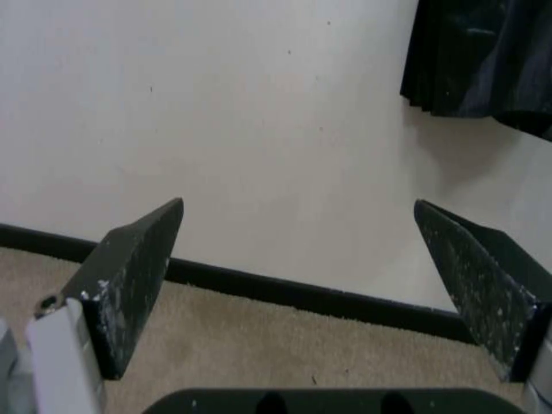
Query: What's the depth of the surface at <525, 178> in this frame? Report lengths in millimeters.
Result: It's roughly 493mm from the lens.
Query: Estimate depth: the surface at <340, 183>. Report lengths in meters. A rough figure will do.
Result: Somewhere near 0.55m.
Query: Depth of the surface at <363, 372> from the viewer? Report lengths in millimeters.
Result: 560mm or so.
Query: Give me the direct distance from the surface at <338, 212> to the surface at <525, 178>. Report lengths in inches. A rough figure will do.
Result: 13in or so.
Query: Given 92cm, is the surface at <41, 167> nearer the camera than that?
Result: yes
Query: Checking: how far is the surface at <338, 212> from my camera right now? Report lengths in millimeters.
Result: I'd say 573mm.
